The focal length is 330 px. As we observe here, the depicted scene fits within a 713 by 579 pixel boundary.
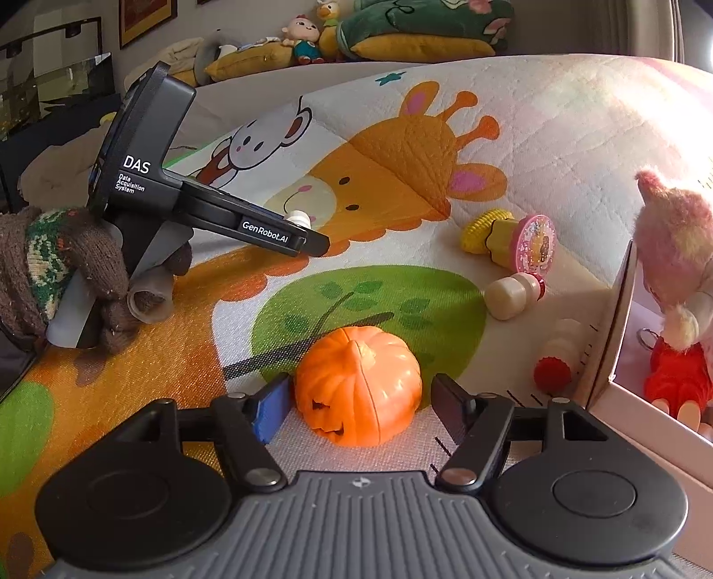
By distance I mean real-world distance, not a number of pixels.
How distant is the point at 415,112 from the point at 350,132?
0.319 ft

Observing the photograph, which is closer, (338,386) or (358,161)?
(338,386)

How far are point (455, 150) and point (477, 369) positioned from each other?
0.806 feet

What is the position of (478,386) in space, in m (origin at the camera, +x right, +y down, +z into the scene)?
(0.063, 0.047, 0.169)

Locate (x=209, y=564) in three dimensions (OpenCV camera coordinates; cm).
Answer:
(-2.2, 3.9, 3.3)

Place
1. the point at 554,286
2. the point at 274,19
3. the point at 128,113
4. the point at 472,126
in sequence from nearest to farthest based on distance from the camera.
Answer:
the point at 128,113, the point at 554,286, the point at 472,126, the point at 274,19

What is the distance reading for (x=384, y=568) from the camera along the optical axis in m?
0.036

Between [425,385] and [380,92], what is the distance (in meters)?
0.381

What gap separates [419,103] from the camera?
342 mm

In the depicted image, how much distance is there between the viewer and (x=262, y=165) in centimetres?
47.3

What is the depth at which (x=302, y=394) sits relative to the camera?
0.123 metres

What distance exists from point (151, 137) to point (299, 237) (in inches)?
4.22

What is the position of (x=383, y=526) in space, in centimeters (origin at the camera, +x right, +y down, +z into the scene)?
(0.4, 3.7, 4.5)

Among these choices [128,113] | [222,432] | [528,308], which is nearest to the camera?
[222,432]

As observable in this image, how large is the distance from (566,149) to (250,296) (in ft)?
1.049

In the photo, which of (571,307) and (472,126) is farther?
(472,126)

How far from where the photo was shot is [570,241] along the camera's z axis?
0.875ft

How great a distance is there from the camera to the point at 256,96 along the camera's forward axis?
1.042 m

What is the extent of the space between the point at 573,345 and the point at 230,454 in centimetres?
17.6

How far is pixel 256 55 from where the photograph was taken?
0.951m

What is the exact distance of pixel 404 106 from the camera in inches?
13.89

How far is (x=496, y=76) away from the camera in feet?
0.984
